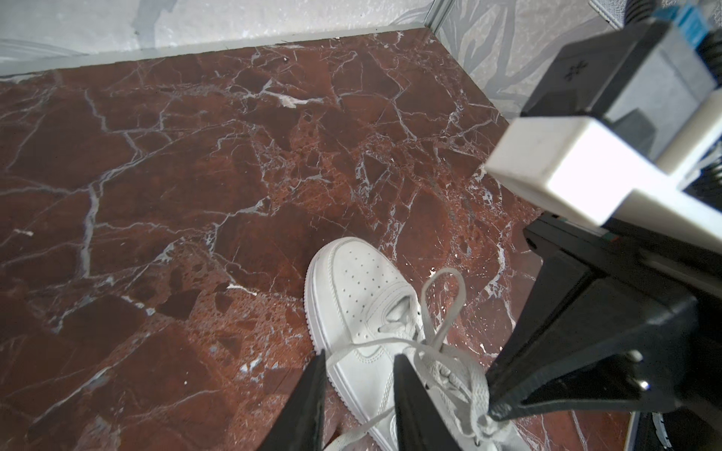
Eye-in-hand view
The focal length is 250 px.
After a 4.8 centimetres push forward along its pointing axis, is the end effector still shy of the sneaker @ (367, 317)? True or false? true
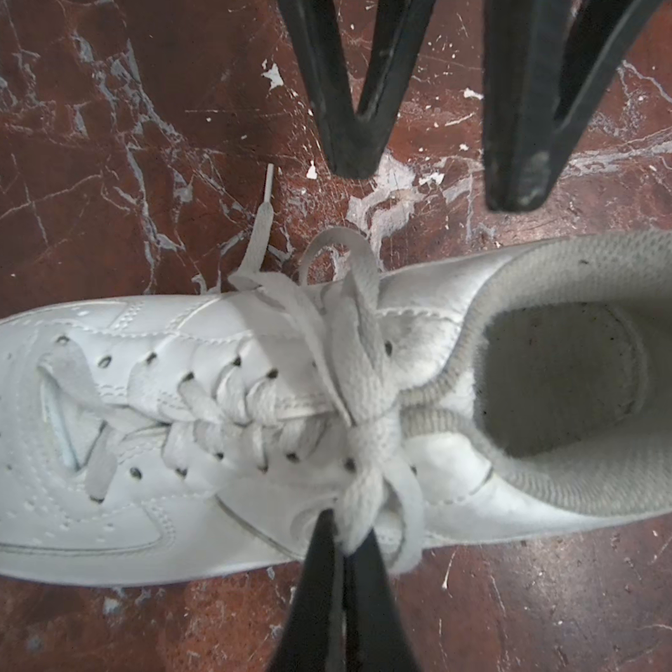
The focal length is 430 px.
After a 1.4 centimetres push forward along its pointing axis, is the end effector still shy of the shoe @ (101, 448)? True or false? true
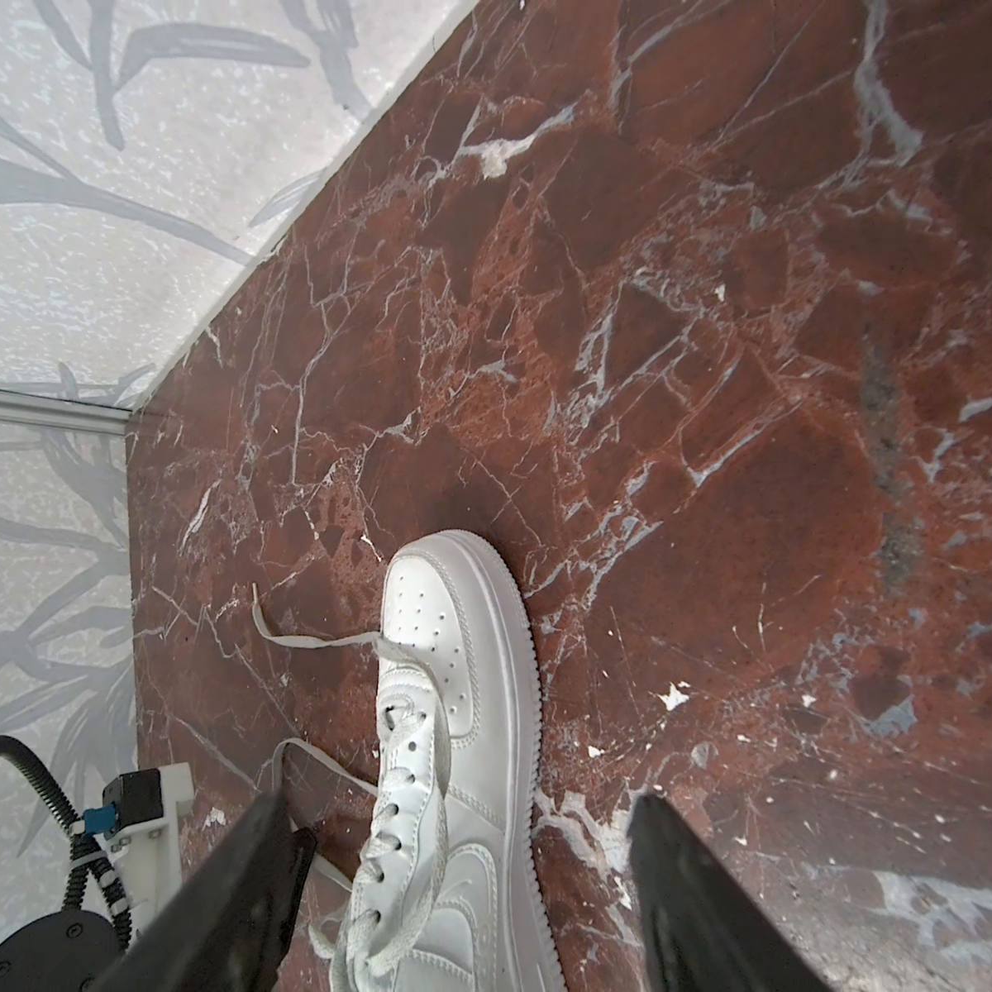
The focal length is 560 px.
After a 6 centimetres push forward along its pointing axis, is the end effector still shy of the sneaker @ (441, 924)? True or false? true
